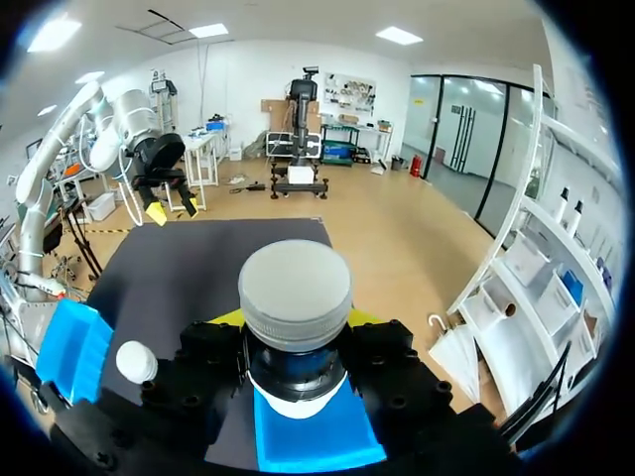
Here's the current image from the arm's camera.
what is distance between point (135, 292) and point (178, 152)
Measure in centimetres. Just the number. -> 34.5
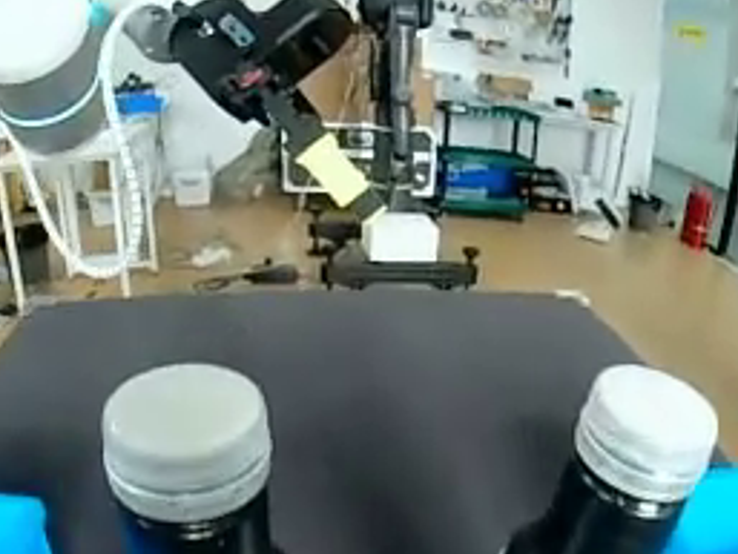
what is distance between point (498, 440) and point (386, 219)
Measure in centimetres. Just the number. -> 215.5
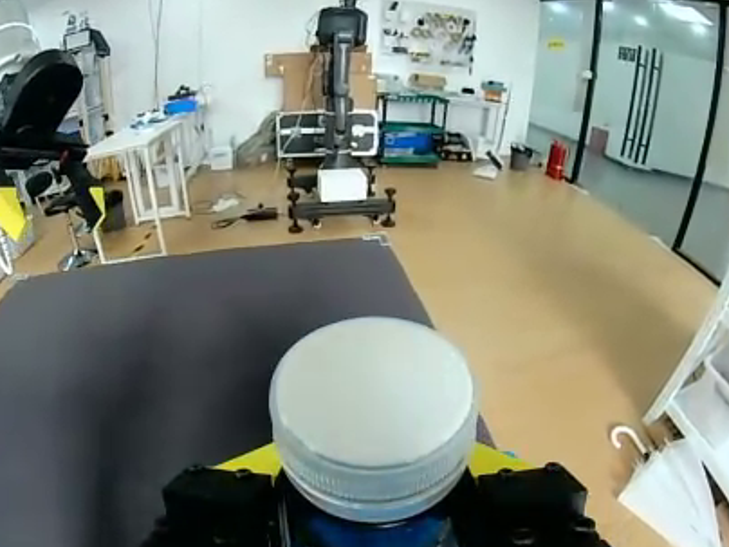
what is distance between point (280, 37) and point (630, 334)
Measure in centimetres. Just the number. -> 395.4
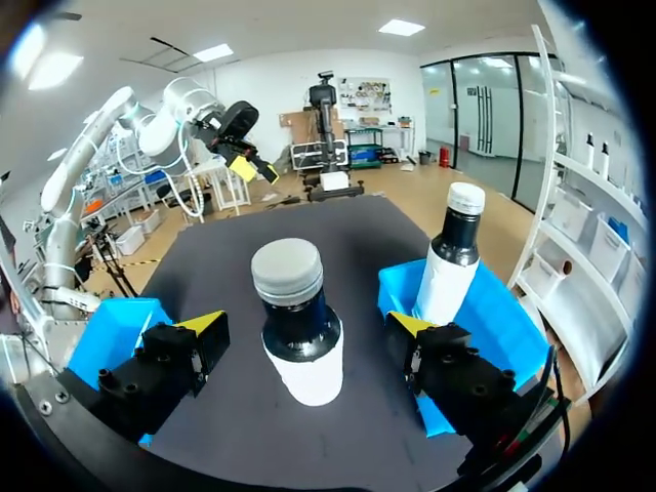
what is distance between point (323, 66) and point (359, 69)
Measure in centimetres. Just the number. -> 71.5
